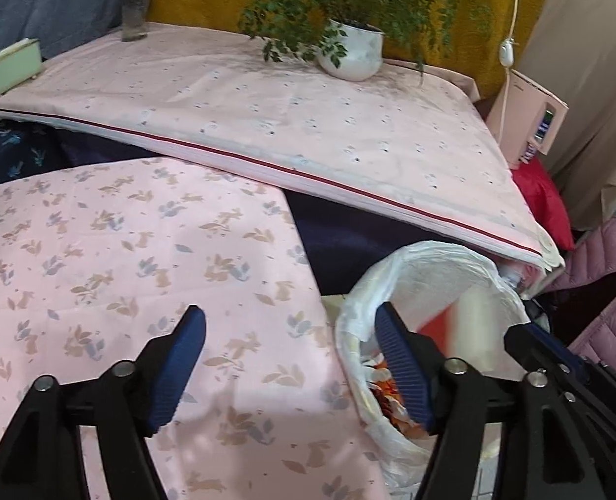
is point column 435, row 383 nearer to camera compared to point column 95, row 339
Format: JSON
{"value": true}
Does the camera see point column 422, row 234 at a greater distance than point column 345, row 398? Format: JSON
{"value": true}
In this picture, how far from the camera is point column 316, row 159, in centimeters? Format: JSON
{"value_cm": 37.9}
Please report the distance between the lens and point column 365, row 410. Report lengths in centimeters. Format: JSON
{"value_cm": 21.7}
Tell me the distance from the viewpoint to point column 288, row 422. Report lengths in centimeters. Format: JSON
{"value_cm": 21.5}
